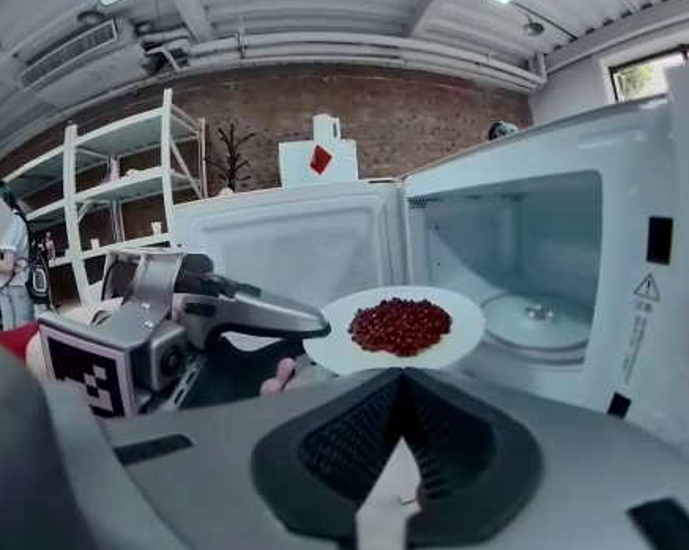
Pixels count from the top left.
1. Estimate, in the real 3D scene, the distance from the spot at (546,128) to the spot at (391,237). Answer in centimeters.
Approx. 23.3cm
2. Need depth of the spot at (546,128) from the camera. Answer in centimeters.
Approx. 8.4cm
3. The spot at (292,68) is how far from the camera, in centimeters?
Approx. 168.6cm
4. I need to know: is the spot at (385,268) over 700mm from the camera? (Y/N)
N
